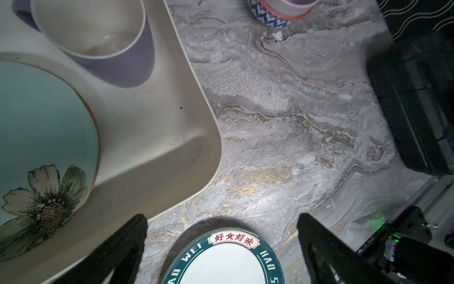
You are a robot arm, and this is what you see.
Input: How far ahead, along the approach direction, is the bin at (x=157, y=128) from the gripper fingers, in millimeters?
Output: approximately 145 mm
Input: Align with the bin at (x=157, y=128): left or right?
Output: left
